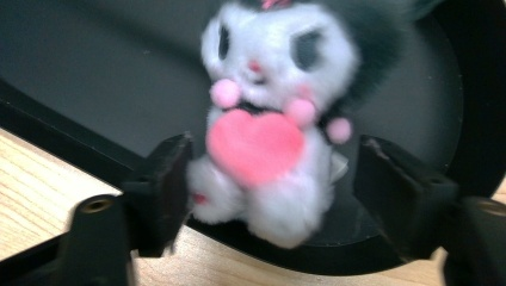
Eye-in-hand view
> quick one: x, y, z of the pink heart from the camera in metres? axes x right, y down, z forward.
(0.001, 0.000, 0.069)
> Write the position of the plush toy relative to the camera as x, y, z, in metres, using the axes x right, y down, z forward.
(0.014, -0.026, 0.078)
